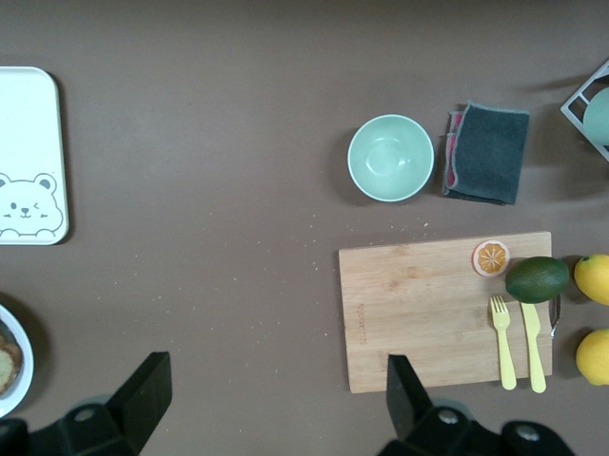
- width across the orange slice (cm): 5.7
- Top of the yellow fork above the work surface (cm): 2.4
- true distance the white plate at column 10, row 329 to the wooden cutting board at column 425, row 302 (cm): 65.4
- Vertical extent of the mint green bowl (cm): 4.8
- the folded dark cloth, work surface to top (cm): 4.0
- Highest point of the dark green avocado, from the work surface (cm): 7.5
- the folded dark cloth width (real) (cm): 11.7
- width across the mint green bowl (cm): 11.9
